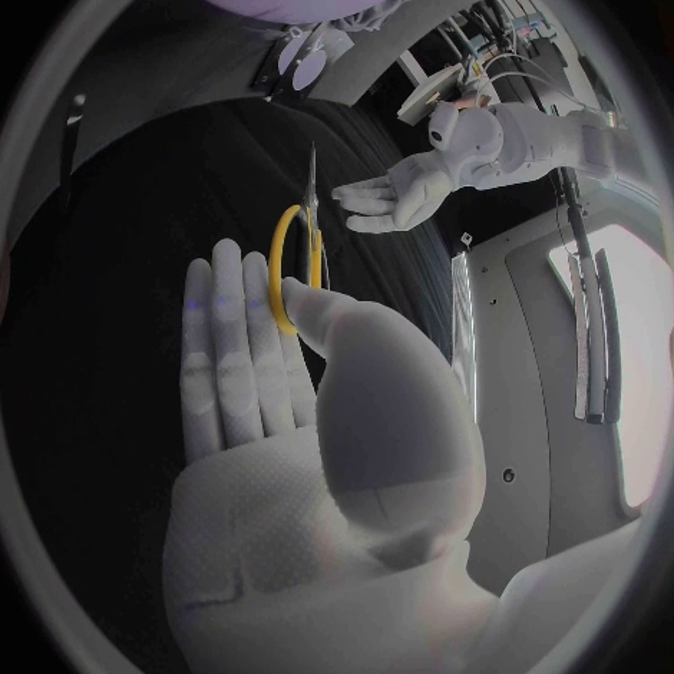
1. Which of the surface at column 319, row 192 and the surface at column 392, row 250 is at the front, depth-wise?
The surface at column 319, row 192.
2. which of the surface at column 420, row 319 and the surface at column 350, row 281 does the camera see from farther away
The surface at column 420, row 319.
3. Depth to the surface at column 483, row 270, please. Use metres.
2.07 meters.
4. How far does the camera sit from the surface at column 446, row 241 in metres?
2.67 meters.
5. Give the depth of the surface at column 483, row 221 relative to the camera. Use metres.
2.22 meters.
